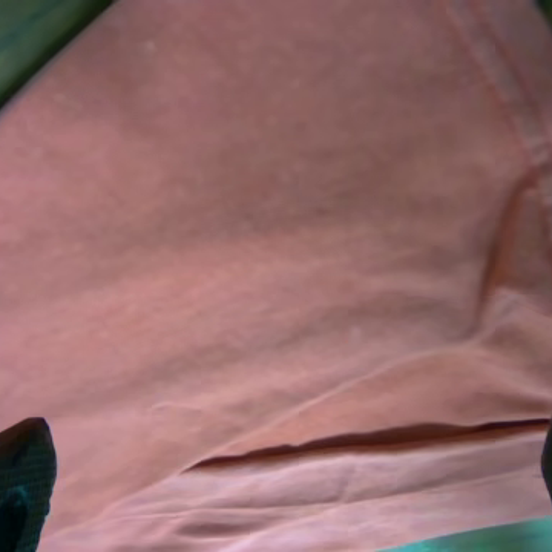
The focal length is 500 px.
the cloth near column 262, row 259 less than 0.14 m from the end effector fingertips Yes
